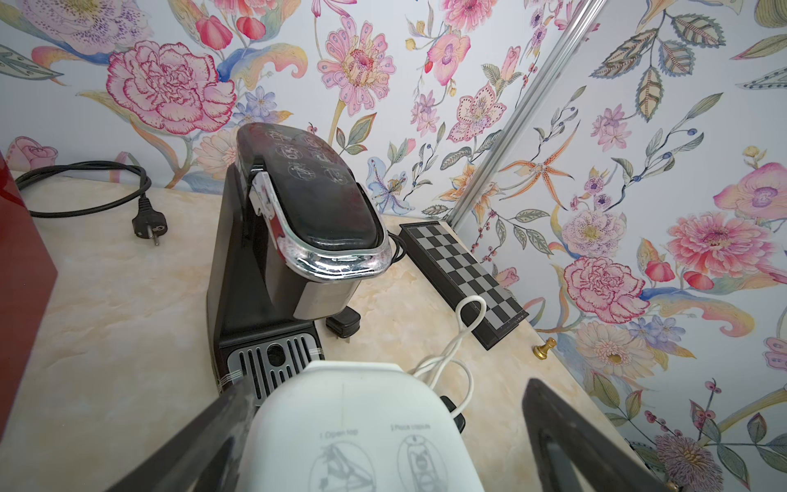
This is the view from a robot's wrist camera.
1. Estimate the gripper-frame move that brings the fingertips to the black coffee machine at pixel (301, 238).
Left 5.9 cm, then up 0.5 cm, then forward 10.3 cm.
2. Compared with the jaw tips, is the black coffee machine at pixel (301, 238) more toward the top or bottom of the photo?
Top.
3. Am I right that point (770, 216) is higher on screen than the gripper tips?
Yes.
